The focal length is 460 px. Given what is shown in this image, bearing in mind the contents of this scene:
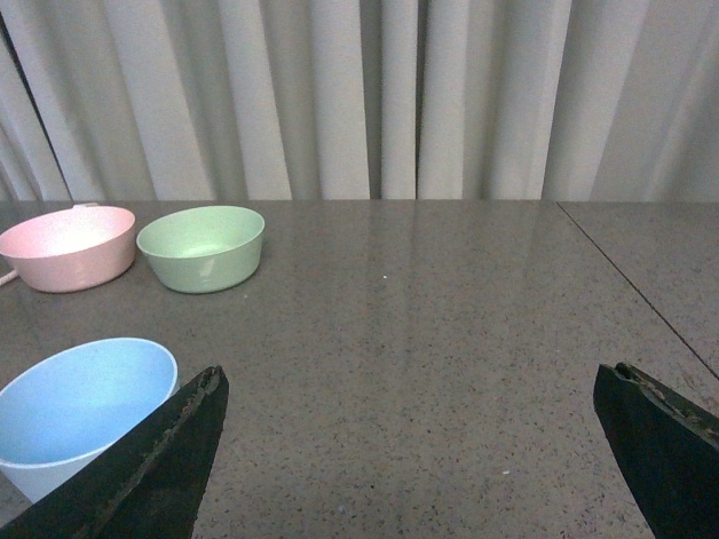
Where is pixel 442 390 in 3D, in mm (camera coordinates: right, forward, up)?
(57, 311, -83)

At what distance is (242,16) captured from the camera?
0.522 m

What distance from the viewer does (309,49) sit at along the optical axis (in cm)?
56.5

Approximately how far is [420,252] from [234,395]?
258 mm

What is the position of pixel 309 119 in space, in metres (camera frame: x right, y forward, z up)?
(-0.067, 0.612, 0.201)

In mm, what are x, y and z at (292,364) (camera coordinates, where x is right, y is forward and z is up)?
(-50, 338, -71)

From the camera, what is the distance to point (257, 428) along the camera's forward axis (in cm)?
28.6

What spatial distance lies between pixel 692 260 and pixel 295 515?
0.465 m

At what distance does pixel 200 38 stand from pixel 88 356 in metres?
0.477

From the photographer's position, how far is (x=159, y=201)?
0.657m

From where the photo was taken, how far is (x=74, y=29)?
571mm

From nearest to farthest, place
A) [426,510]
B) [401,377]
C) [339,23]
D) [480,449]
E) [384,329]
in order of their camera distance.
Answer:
[426,510], [480,449], [401,377], [384,329], [339,23]

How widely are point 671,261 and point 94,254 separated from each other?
572 mm

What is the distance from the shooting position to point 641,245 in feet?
1.641

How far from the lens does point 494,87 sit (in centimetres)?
59.0

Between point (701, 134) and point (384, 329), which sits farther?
point (701, 134)

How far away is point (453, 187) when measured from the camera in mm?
633

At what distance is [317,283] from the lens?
1.445 feet

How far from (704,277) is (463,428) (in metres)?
0.325

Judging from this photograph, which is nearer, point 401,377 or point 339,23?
point 401,377

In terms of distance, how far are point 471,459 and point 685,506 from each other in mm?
200

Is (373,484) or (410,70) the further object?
(410,70)

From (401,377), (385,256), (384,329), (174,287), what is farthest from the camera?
(385,256)
